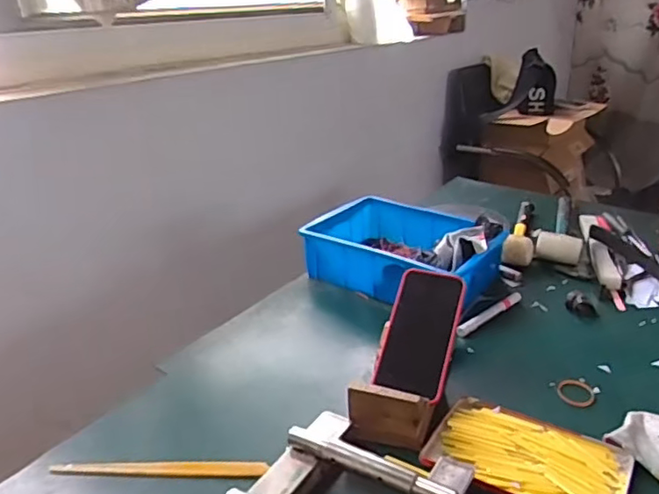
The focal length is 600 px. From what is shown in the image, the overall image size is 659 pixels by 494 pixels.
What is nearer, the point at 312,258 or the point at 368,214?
the point at 312,258

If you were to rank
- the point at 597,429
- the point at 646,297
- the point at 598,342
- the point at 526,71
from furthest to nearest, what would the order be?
1. the point at 526,71
2. the point at 646,297
3. the point at 598,342
4. the point at 597,429

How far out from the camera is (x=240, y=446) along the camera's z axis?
65.6 cm

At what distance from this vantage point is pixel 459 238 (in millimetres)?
879

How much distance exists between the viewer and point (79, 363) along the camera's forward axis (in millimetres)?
1224

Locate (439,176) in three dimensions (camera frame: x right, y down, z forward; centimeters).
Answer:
(37.9, -24.1, 204.4)

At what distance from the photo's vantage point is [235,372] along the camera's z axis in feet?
2.458

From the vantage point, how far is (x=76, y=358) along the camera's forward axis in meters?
1.221

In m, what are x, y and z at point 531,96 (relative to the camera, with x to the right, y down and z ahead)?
(0.644, -0.479, 1.863)

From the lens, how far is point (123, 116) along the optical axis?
49.12 inches

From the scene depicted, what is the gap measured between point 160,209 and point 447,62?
42.37 inches

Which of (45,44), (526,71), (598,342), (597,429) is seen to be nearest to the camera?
(597,429)

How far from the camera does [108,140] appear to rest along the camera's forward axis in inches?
48.67

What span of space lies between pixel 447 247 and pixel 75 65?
740 mm

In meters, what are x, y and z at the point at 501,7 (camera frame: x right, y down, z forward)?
(0.585, -0.813, 1.997)

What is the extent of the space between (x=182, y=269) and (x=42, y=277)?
289 mm

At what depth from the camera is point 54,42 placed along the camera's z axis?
1092 millimetres

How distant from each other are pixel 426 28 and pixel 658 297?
1191 millimetres

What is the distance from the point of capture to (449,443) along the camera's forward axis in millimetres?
629

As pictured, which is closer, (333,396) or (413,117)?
(333,396)

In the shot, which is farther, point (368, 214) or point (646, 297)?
point (368, 214)

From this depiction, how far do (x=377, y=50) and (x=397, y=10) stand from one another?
31.0 cm

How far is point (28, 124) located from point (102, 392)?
520 millimetres
